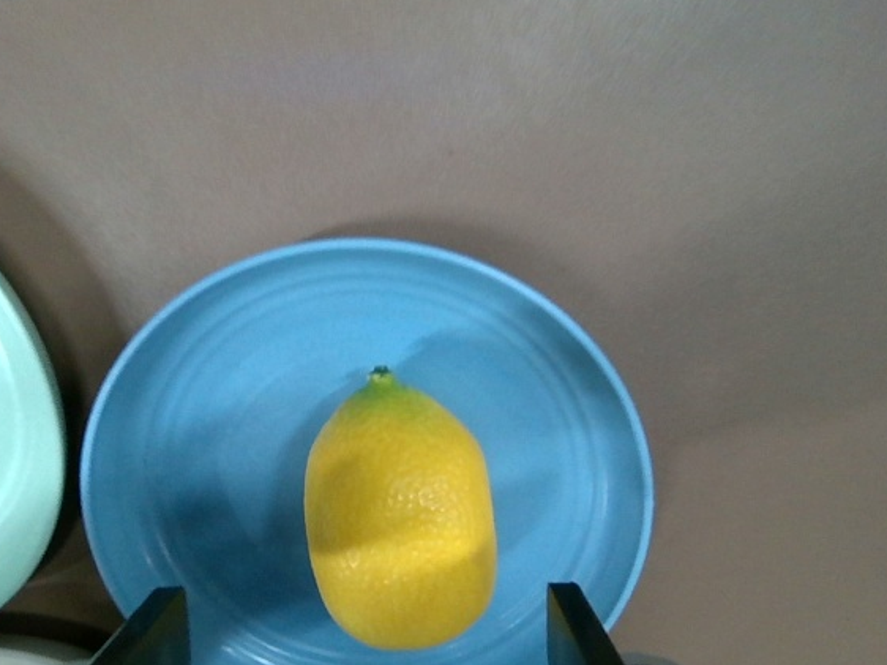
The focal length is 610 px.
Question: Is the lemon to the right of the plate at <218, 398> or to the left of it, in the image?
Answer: right

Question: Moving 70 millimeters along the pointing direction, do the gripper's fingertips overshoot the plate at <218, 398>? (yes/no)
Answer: yes

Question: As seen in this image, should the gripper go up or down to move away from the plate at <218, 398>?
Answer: down

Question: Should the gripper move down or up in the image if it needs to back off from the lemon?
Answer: down

